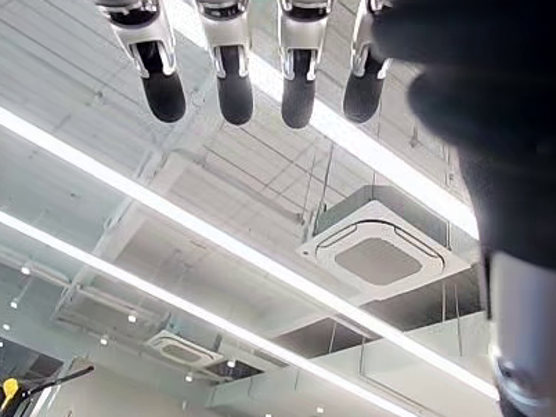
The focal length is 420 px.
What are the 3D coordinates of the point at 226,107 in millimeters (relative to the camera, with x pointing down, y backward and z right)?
(-46, -186, -23)

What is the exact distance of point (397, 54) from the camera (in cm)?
6.3

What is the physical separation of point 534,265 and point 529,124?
2.4 cm

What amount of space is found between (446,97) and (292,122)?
5.47 inches

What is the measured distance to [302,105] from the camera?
7.09 inches

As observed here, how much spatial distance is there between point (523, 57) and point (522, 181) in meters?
0.017

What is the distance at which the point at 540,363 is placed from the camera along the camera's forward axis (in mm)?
72

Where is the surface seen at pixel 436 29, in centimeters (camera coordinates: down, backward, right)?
(-2.3, -5.2, 2.0)

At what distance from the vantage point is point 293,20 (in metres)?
0.126

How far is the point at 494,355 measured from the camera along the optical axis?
0.076m

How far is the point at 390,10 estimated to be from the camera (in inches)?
2.34

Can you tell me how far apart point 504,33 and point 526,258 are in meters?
0.034

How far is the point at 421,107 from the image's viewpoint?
6.3cm

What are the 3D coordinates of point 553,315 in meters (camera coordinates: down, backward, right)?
(0.017, -0.066, 0.043)

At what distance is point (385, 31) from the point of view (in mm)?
63

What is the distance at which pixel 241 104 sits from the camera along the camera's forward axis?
18.1cm
